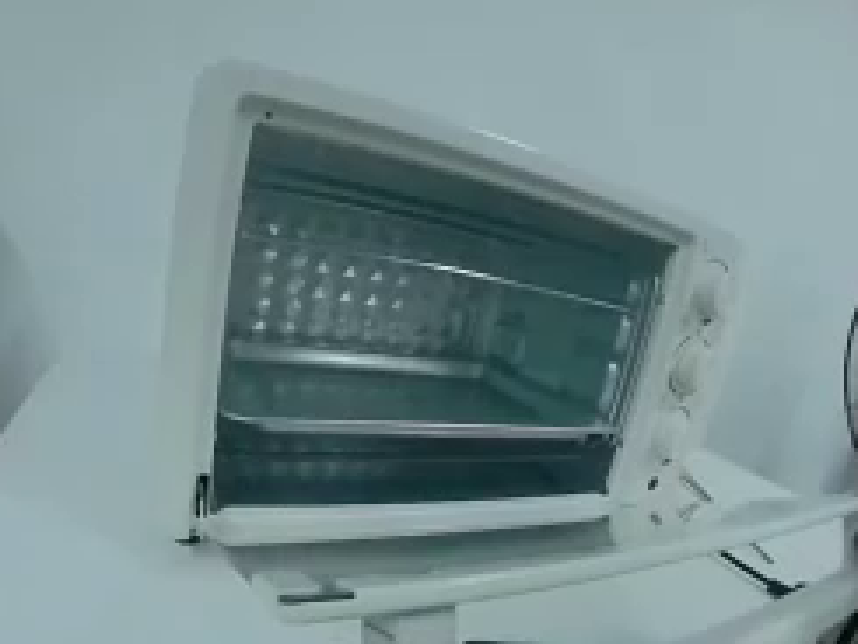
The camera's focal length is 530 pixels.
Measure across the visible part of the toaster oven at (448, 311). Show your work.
Physical size ~ 24.9 cm
Endpoints: (420, 534), (472, 135)
Size in pixels = sqrt((472 - 420)**2 + (534 - 135)**2) = 402 px
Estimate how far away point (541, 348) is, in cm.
51.1
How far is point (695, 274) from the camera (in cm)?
38.2
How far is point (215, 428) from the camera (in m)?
0.280
